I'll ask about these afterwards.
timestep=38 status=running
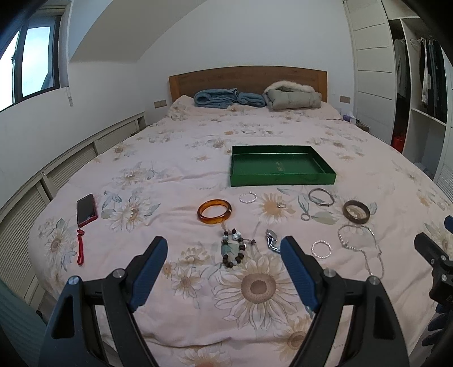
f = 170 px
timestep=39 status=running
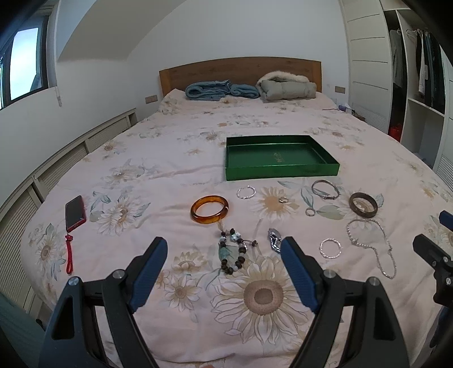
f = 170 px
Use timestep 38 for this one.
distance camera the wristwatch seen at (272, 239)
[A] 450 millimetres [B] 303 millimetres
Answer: [B] 303 millimetres
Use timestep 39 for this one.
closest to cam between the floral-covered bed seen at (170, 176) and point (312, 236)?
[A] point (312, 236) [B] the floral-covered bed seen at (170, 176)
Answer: [A] point (312, 236)
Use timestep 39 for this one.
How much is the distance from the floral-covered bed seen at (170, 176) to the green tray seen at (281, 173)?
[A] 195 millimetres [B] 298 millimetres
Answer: [B] 298 millimetres
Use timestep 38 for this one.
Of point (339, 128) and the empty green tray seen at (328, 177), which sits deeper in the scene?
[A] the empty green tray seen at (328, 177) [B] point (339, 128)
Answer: [B] point (339, 128)
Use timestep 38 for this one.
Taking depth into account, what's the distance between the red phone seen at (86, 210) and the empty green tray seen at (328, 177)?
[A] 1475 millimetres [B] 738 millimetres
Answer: [B] 738 millimetres
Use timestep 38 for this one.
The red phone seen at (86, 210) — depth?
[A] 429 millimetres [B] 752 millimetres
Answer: [A] 429 millimetres
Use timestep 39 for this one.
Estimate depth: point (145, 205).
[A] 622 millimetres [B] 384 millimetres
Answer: [B] 384 millimetres
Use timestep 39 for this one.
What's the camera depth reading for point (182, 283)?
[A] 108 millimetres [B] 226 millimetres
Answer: [B] 226 millimetres
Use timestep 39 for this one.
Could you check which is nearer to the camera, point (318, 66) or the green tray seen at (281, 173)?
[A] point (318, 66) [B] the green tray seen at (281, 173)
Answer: [B] the green tray seen at (281, 173)
